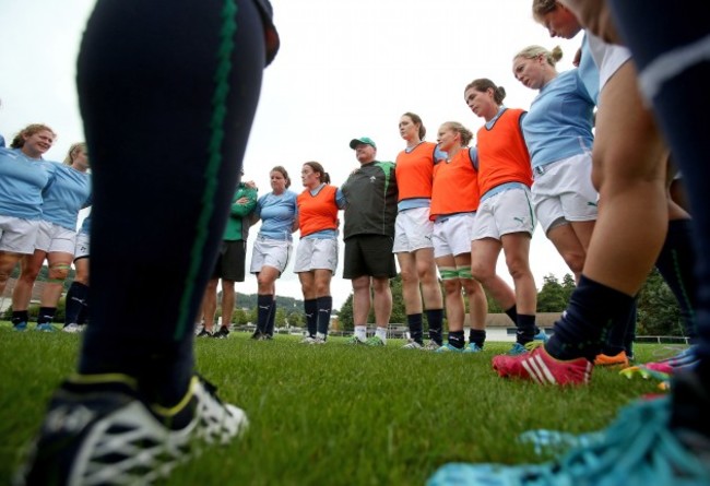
Along the viewing direction, how far away is the light blue jersey seen at 559,120? Report lengths in meters. Just the number. 3.08
Find which of the navy sock seen at 681,270 and pixel 117,161 lies farther from the camera. navy sock seen at 681,270
From pixel 240,6, how far is the white shorts seen at 564,191? Report lengths in meters. Just the number. 2.11
Looking at this photo, what's the depth of the blue sock seen at 587,320? Report lengths in meters. Just the number. 1.78
Which has the lower depth value, the white shorts seen at 564,191 or pixel 240,6? pixel 240,6
